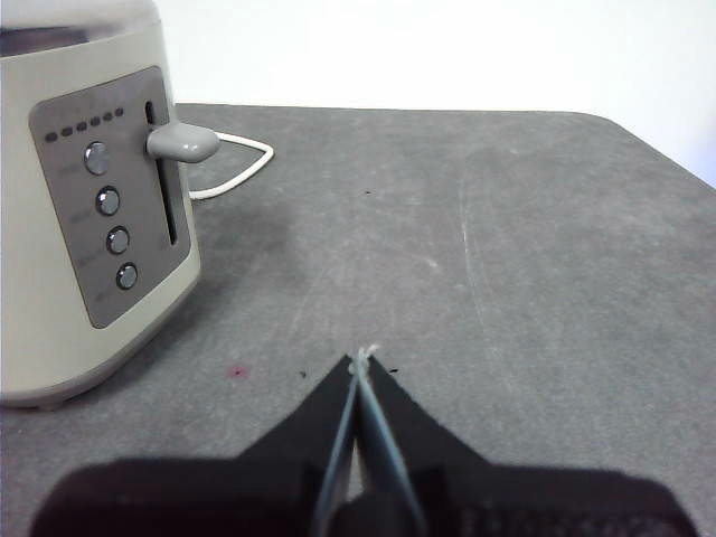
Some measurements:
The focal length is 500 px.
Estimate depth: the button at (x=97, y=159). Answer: The camera is 22.1 centimetres from the button at (x=97, y=159).
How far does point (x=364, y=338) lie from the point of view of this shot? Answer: Estimated at 31.6 centimetres.
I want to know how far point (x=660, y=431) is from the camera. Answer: I'd say 26.6 centimetres.
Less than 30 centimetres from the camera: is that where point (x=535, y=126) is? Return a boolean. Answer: false
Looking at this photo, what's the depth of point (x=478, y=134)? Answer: Maybe 66.0 centimetres.
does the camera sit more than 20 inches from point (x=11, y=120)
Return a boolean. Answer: false
